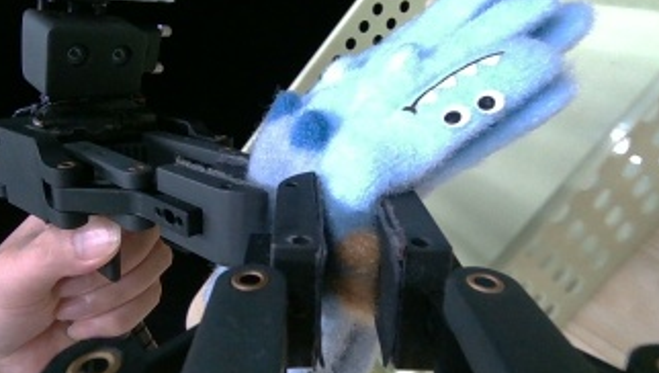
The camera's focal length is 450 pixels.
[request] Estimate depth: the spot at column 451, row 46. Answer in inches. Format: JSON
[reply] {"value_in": 3.8}
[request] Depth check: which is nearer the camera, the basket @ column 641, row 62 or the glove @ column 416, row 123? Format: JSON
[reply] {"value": "glove"}
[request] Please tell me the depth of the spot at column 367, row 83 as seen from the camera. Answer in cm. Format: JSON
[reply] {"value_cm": 10.7}
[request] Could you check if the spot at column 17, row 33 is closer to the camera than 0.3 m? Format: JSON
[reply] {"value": false}
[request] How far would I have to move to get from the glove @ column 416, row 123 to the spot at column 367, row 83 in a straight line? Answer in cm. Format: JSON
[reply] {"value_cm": 2.1}
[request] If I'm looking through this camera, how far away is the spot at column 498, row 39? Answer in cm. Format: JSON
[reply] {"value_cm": 9.4}
